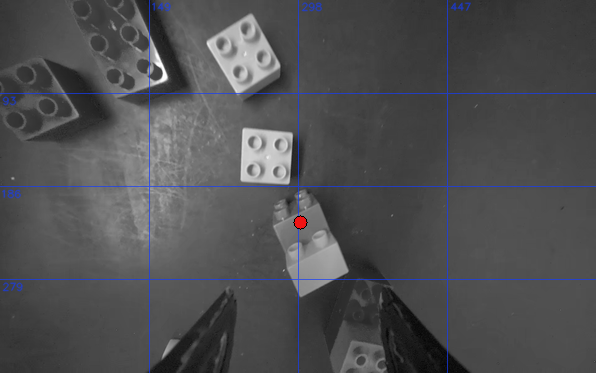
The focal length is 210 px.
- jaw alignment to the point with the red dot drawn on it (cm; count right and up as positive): (-0.1, 0.9)
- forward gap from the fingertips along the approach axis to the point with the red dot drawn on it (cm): 4.5
